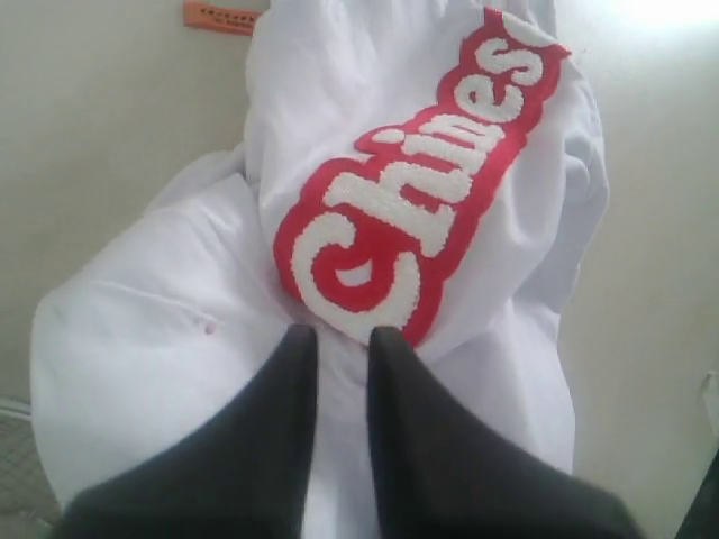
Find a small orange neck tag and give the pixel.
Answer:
(220, 15)

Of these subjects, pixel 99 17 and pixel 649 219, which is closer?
pixel 99 17

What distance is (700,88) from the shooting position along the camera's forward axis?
485 mm

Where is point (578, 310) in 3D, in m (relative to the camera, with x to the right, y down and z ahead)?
(0.146, 0.044, 0.371)

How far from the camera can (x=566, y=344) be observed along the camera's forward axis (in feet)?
1.186

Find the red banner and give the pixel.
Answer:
[428, 201]

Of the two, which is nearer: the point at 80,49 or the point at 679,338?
the point at 80,49

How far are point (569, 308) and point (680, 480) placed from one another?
0.148m

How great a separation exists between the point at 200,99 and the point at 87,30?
0.064 metres

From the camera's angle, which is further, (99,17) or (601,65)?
(601,65)

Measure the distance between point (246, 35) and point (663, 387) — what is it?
363 millimetres

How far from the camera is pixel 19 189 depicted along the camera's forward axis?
0.850 ft

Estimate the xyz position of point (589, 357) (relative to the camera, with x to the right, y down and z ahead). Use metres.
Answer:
(0.152, 0.075, 0.368)

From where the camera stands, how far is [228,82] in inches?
12.22

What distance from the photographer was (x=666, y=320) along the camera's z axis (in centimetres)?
40.7

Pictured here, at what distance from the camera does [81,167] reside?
0.890 feet

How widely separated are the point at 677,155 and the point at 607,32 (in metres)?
0.114

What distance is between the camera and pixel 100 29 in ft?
0.950

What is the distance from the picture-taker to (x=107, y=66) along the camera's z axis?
287 mm
